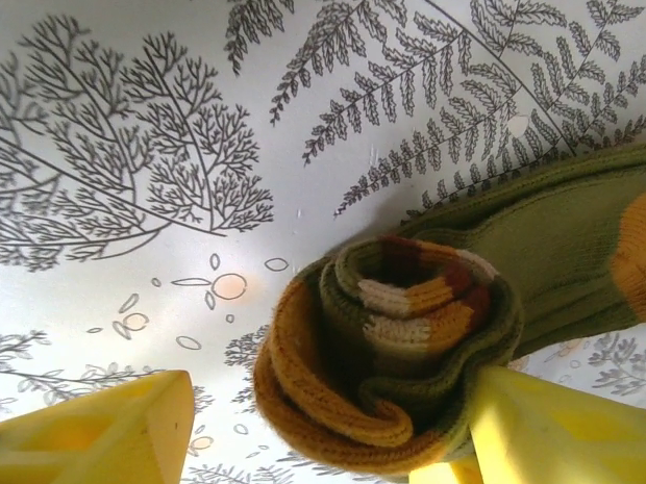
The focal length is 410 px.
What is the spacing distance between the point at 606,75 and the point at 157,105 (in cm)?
11.5

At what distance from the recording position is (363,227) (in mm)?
112

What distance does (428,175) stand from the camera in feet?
0.358

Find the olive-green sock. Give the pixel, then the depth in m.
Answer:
[455,313], 0.086 m

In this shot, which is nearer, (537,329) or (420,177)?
(420,177)

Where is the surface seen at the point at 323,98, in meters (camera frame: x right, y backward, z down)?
(0.000, -0.088, -0.031)

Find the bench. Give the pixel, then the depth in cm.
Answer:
[112, 303], 10.0 cm

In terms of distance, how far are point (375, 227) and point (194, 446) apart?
10.3 centimetres

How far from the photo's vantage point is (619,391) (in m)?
0.255

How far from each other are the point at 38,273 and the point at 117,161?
0.033 metres

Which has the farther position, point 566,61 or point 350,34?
point 566,61

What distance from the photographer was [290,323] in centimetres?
9.1

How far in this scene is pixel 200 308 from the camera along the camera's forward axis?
0.110 m

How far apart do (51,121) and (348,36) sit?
59 millimetres

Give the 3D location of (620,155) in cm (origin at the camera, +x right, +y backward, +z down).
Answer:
(8.6, -11.6, -2.5)

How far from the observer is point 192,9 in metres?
0.071

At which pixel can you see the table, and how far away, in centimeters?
[193, 93], 7.9 centimeters

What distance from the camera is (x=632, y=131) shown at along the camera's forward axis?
0.125m

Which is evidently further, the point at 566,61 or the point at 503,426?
the point at 566,61

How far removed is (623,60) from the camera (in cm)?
10.8
